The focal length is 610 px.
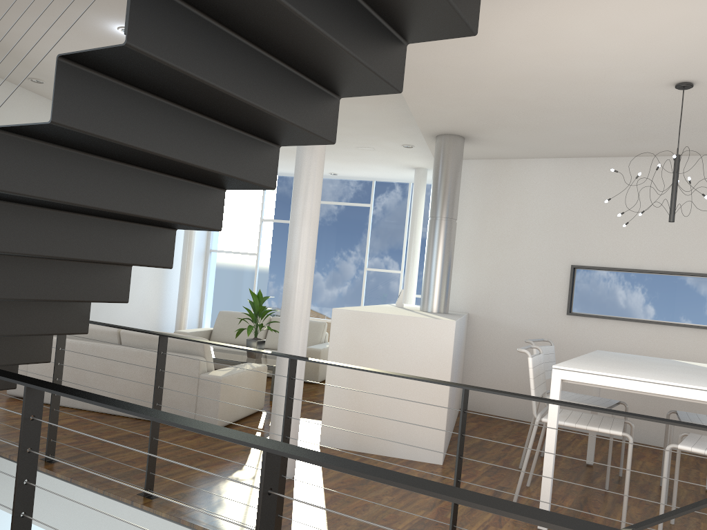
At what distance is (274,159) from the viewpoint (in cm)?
228

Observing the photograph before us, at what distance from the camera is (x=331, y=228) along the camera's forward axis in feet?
27.5

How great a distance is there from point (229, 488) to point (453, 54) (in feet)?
7.80

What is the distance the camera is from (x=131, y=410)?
1.24 metres

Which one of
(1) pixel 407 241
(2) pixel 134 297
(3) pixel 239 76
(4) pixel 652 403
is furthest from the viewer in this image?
(1) pixel 407 241

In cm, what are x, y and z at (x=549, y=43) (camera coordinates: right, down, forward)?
(91, -110, 284)

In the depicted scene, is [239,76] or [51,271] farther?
[51,271]

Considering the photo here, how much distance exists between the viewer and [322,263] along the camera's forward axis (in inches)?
330

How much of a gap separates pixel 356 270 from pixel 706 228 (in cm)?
456

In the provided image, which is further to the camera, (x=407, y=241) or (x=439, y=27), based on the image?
(x=407, y=241)

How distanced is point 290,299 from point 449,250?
1.92 m

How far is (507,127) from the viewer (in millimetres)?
4296

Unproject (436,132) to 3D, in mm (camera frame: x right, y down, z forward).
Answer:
(621, -1121, 4606)

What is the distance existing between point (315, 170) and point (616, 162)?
2.91 metres

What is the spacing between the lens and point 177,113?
6.07ft

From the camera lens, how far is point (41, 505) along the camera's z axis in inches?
113

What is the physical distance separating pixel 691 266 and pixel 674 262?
11 centimetres

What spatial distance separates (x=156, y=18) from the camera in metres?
1.45

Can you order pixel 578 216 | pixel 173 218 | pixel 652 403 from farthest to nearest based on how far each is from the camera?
pixel 578 216 > pixel 652 403 > pixel 173 218

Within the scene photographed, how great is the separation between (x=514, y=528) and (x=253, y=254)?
6.44 m

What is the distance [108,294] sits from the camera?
2.57 meters

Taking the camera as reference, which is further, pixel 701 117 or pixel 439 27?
pixel 701 117

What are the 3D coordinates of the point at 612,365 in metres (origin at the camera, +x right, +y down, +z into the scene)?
(1.25, 0.41, 2.96)
